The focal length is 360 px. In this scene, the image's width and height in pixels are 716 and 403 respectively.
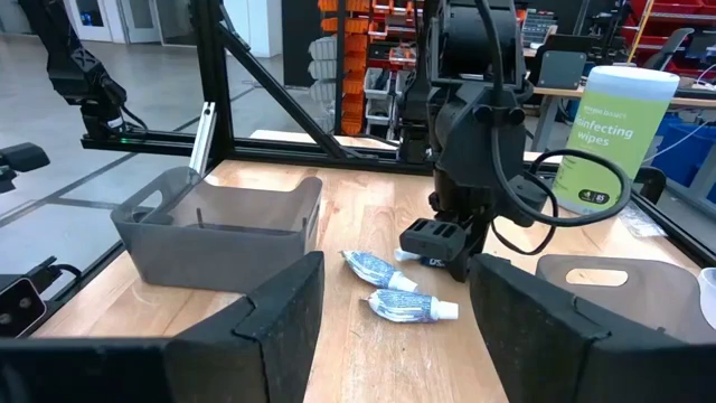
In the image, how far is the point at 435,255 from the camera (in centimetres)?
32.8

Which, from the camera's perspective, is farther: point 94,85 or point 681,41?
point 681,41

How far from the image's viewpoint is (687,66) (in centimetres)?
288.8

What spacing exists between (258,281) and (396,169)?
0.370 meters

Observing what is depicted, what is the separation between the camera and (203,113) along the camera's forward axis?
0.628 m

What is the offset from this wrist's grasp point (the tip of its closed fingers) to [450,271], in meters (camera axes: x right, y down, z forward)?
(0.095, 0.059, 0.305)

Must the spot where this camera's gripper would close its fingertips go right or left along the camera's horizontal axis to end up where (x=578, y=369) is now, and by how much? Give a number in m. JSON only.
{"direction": "right", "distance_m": 0.026}

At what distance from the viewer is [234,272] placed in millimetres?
362

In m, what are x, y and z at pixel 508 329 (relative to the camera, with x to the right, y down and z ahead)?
(0.034, 0.028, 0.081)

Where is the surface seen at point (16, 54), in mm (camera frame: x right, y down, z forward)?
(-4518, -1976, 4728)

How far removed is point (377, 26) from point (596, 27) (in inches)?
116.33

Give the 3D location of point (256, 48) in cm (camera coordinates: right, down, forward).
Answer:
(-120.5, -183.5, 424.5)

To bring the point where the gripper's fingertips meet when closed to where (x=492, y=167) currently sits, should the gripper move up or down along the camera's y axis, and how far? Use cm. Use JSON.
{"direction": "up", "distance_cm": 4.6}

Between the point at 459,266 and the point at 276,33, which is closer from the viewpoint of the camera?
the point at 459,266

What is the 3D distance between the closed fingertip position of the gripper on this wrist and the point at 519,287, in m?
0.039

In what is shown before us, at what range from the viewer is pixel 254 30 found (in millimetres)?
4168

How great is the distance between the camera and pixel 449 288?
400 millimetres

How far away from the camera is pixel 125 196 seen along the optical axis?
224.0cm

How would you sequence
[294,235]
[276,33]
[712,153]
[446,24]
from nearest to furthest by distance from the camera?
[446,24]
[294,235]
[712,153]
[276,33]

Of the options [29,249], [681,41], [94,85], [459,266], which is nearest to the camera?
[459,266]

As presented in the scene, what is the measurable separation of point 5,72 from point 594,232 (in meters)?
6.256

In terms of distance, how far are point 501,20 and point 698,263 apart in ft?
1.394

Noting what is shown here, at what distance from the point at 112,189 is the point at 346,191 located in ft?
7.591

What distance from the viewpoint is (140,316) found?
34.5cm

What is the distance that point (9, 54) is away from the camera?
15.487 ft

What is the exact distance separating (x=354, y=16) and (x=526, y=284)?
8.698 ft

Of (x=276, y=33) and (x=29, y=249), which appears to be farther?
(x=276, y=33)
